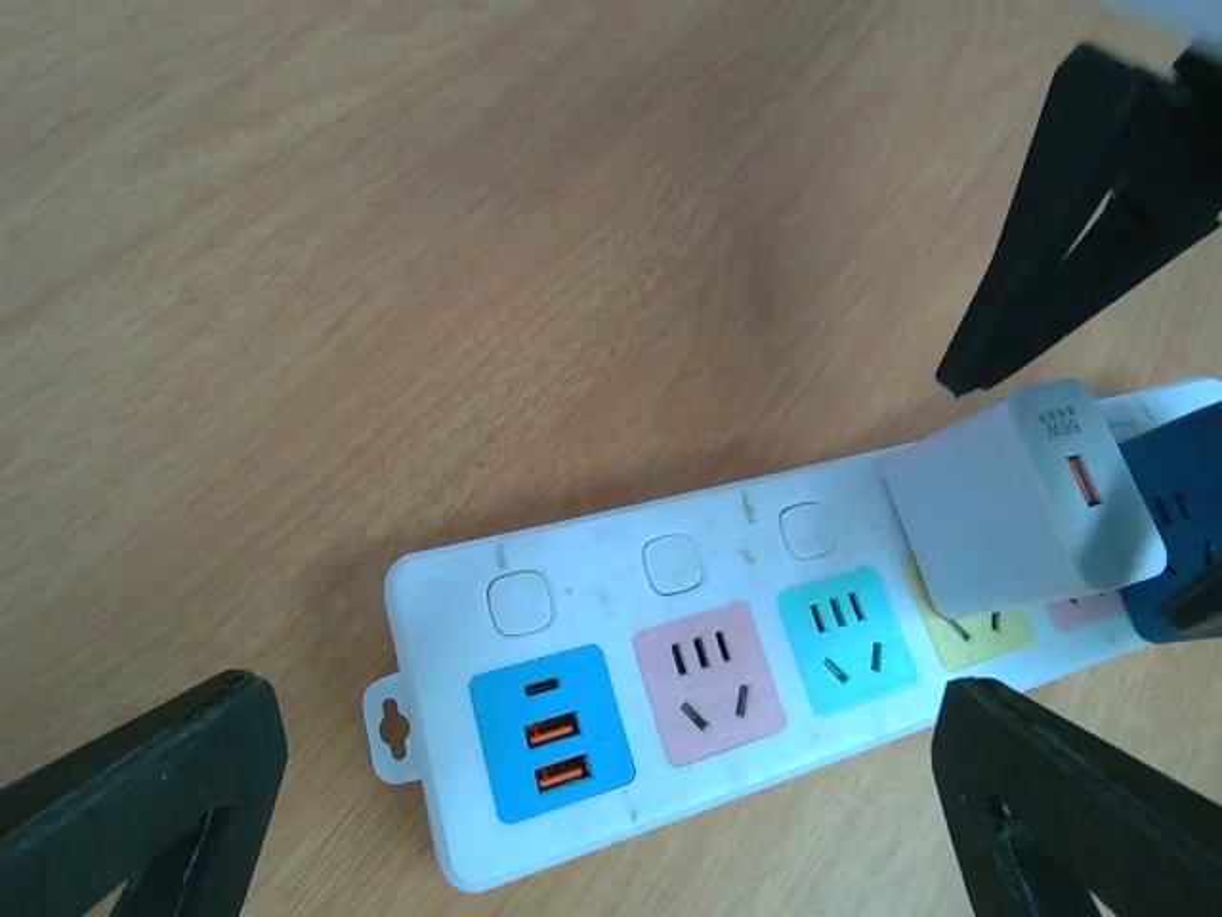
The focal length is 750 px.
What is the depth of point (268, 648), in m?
0.197
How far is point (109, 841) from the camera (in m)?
0.065
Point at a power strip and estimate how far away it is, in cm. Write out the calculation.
Location: (736, 574)
Endpoints: (682, 495), (786, 779)
Size in the image = √((786 - 682)² + (779 - 495)²) = 302 px
Physical size ≈ 7.6 cm
Distance = focal length × physical size / size in the image = 750 × 7.6 / 302 = 18.9 cm
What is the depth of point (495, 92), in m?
0.279
